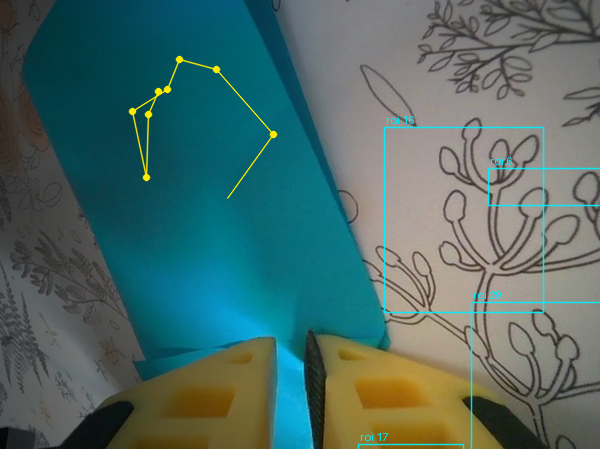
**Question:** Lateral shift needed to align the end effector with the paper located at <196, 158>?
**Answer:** Left by 1.0 inches.

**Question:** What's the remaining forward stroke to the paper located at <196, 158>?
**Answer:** Approx. 1.0 inches.

